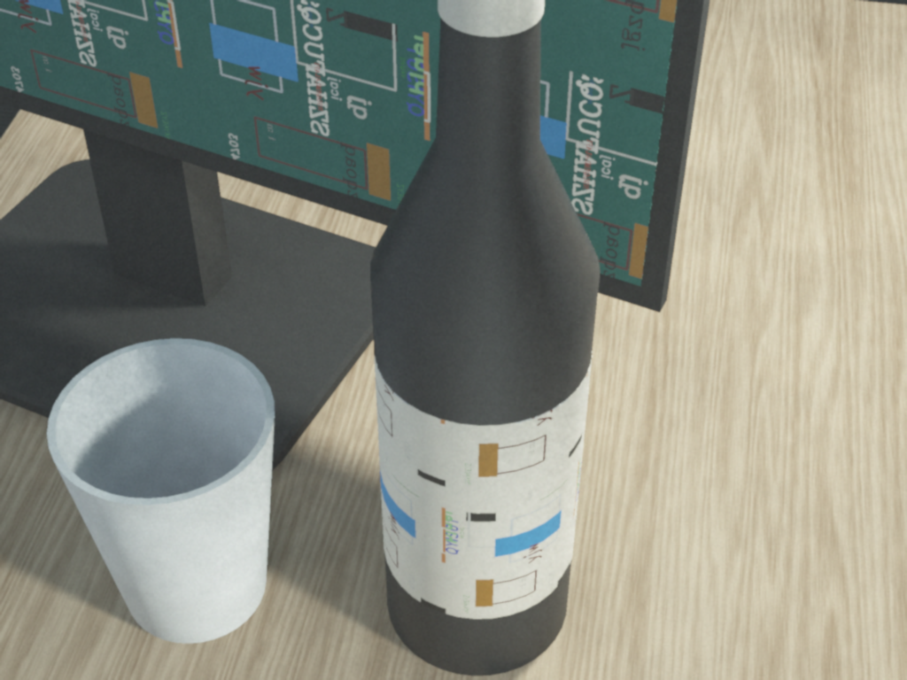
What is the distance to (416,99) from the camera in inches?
21.81

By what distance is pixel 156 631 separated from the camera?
23.09 inches

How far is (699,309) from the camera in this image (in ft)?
2.401

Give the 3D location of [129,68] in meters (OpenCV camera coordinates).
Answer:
(-0.139, -0.116, 0.615)

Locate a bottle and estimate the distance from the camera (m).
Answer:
[483, 360], 0.452 m

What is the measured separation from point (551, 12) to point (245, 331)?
0.269m

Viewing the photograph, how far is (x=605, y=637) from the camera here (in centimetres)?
59.1

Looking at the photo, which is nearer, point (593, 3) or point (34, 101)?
point (593, 3)

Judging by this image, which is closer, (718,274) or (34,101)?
(34,101)

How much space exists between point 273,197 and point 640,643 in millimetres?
340

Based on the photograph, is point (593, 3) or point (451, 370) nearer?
point (451, 370)

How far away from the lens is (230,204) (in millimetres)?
776

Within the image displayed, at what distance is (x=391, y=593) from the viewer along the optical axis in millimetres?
579

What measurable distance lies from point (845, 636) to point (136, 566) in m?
0.288

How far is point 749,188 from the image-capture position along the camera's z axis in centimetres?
80.3

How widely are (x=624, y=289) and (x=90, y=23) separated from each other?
0.252m

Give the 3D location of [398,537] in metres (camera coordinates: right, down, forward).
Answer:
(-0.021, 0.075, 0.541)

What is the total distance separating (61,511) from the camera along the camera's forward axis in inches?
25.11
